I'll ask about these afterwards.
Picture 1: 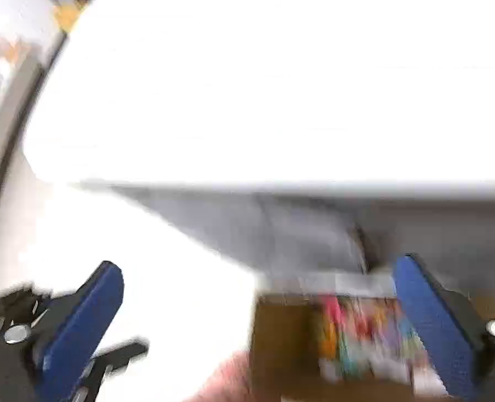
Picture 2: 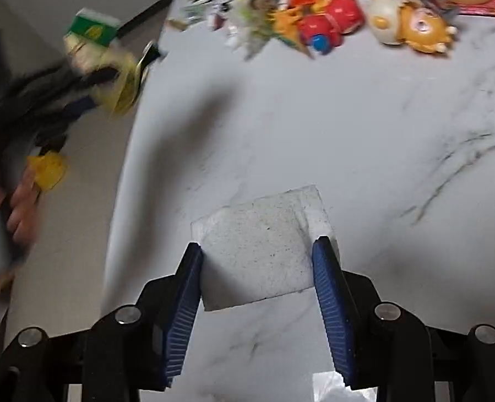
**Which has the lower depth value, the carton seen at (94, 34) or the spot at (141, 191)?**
The carton seen at (94, 34)

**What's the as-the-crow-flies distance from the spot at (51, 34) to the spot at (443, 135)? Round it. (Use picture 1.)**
283 cm

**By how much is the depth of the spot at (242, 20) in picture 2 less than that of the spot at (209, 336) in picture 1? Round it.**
51 cm

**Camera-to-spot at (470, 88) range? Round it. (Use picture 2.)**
25 cm

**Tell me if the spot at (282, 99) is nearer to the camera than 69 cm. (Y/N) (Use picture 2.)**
Y

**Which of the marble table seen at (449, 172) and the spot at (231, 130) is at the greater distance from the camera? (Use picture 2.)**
The spot at (231, 130)

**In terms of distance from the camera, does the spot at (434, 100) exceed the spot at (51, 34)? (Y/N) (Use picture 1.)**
N

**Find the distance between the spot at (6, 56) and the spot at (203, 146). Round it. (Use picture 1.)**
254 cm

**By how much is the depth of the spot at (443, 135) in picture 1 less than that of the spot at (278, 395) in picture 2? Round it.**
9 cm

